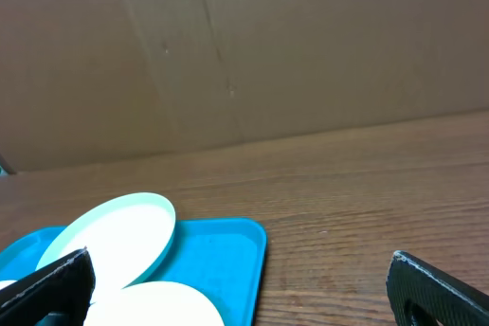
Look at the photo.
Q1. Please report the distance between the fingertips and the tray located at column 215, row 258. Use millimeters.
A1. The fingertips are 285 millimeters from the tray.

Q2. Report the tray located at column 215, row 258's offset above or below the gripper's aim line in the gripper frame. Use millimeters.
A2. Move the gripper 193 millimeters down.

